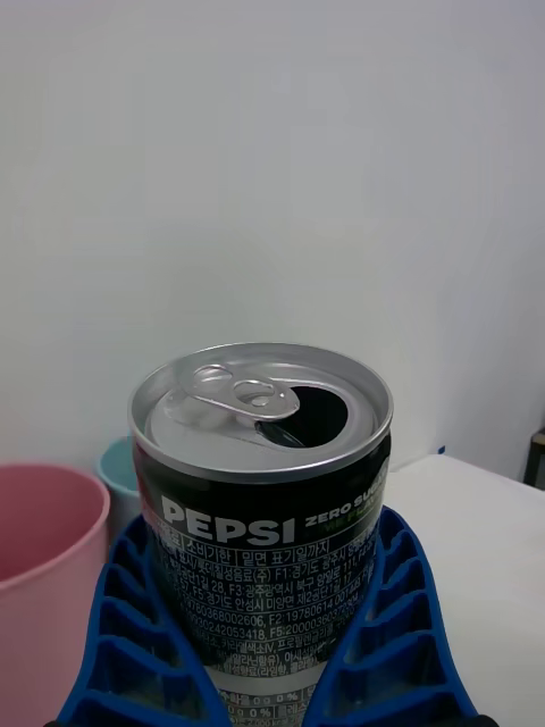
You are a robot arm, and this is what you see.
(1) Please tell me the depth of the surface at [502, 323] as seen from the camera.
1: 530 millimetres 2: 1047 millimetres 3: 268 millimetres
Solution: 2: 1047 millimetres
(2) Find the distance between the surface at [397, 360] and the camera.
1: 793 millimetres 2: 1415 millimetres
Solution: 1: 793 millimetres
(3) If you measured from the camera, how much farther would the surface at [509, 404] be than the surface at [90, 524]?
1: 850 millimetres 2: 1648 millimetres
Solution: 1: 850 millimetres
(4) What's the difference between how far the surface at [421, 532] is and how far the surface at [53, 446] is from the camera?
1: 167 millimetres 2: 271 millimetres
Solution: 2: 271 millimetres
(5) What depth would a depth sensor at the camera report for the surface at [430, 187]?
1: 737 millimetres 2: 1520 millimetres 3: 3134 millimetres
Solution: 1: 737 millimetres
